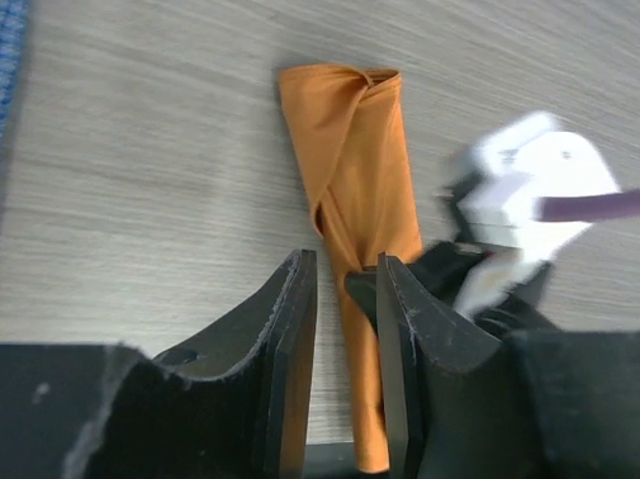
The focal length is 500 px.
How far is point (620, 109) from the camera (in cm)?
45.2
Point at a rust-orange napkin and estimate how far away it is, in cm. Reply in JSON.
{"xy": [342, 109], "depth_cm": 31.0}
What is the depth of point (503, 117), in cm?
39.0
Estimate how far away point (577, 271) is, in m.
0.455
